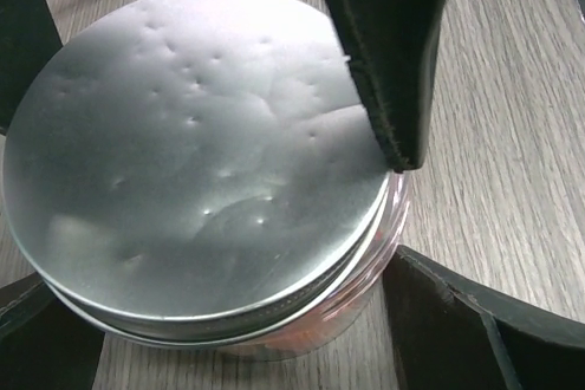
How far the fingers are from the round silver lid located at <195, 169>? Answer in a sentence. The gap from the gripper tips to the round silver lid located at <195, 169> is around 64 mm.
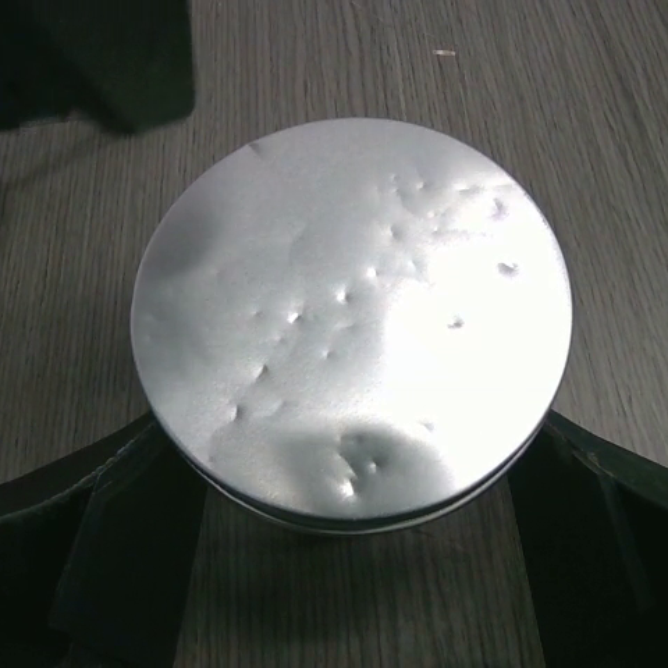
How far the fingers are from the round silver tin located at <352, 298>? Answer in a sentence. The gap from the gripper tips to the round silver tin located at <352, 298> is around 57 mm.
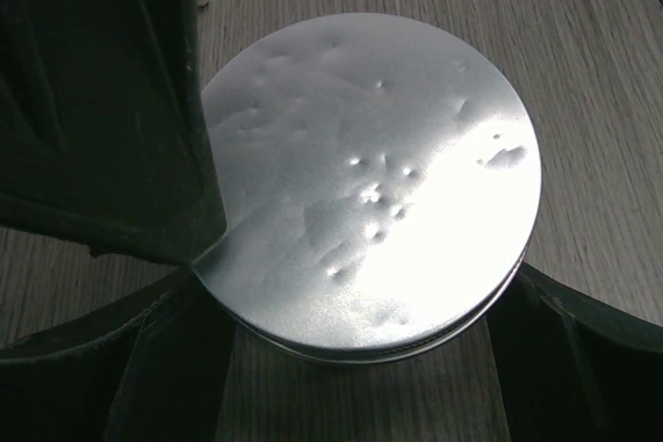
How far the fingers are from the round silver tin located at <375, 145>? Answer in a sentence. The gap from the gripper tips to the round silver tin located at <375, 145> is around 58 mm.
